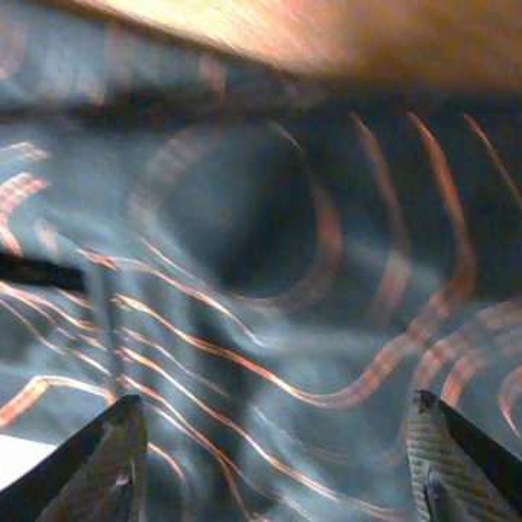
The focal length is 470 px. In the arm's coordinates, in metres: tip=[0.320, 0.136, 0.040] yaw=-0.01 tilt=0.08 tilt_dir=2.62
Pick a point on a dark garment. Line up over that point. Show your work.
Dark garment: at (128, 216)
Where the gripper would land: (286, 307)
Gap right in the image: about -0.045 m
Gap up in the image: about 0.029 m
Image right, in the arm's axes = (cos(yaw), sin(yaw)) = (cos(-0.01), sin(-0.01)) = (1.000, -0.010)
Image up, in the arm's axes = (-sin(yaw), cos(yaw)) = (0.010, 1.000)
Move = gap right * image right + gap up * image up = -0.045 * (1.000, -0.010) + 0.029 * (0.010, 1.000) = (-0.045, 0.029) m
Target = tip + move = (0.320, 0.136) + (-0.045, 0.029) = (0.275, 0.165) m
Distance to move = sqrt((-0.045)^2 + 0.029^2) = 0.054 m
Already lined up (within 0.02 m)? 0.054 >= 0.02, so no
